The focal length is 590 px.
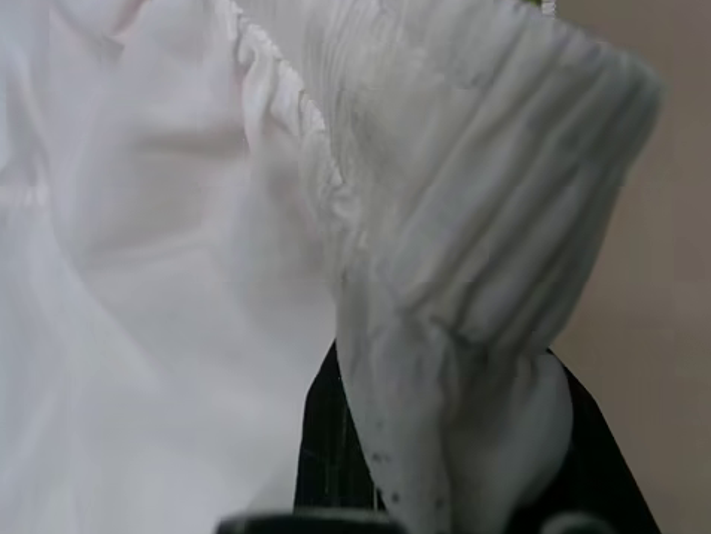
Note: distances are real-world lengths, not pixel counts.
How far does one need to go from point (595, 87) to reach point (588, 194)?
14mm

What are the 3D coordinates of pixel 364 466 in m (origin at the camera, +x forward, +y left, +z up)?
(0.063, -0.001, -0.021)

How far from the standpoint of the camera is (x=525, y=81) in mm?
72

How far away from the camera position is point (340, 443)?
64mm

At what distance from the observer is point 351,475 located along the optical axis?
62mm

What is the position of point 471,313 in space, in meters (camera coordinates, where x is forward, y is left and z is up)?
(0.073, -0.014, -0.006)

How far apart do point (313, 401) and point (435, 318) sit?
0.018 meters

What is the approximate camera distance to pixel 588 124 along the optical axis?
0.233ft

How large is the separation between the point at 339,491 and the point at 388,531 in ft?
0.044

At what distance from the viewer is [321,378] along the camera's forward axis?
0.074 metres

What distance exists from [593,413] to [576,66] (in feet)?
0.137

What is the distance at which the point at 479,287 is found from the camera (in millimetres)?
74

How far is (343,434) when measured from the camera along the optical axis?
0.065 metres

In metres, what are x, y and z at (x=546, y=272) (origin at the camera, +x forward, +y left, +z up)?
(0.076, -0.025, -0.001)

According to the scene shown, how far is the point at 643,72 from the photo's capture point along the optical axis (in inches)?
2.74

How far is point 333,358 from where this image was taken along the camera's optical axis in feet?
0.249

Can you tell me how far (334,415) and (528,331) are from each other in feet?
0.089
